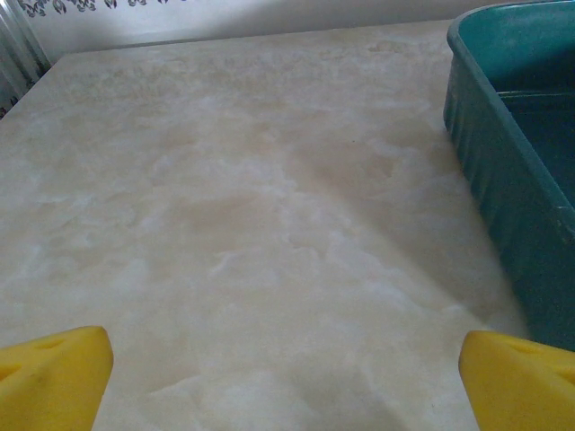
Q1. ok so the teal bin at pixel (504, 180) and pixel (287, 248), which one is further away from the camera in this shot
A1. Pixel (287, 248)

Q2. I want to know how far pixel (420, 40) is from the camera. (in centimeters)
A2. 35.0 centimetres

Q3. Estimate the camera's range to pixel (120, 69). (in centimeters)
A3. 37.0 centimetres

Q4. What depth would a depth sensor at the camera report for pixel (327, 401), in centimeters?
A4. 14.0 centimetres

